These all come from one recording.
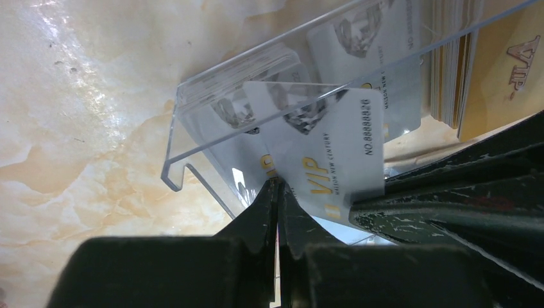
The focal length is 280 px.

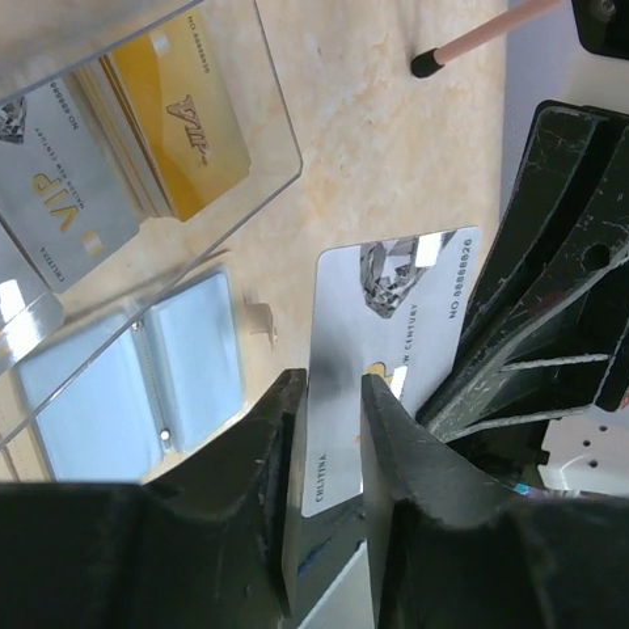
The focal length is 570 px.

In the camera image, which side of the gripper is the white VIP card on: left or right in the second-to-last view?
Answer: right
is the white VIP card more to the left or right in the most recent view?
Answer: left
